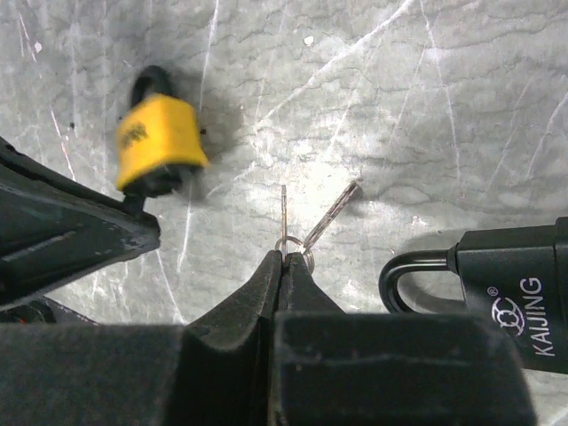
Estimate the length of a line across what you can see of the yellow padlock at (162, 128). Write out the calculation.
Real span ≈ 6.5 cm
Opposite edges: (162, 69), (162, 194)
Span in the image = 194 - 69 = 125 px
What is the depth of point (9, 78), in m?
0.28
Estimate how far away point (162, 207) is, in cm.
25.2
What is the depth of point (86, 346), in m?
0.03
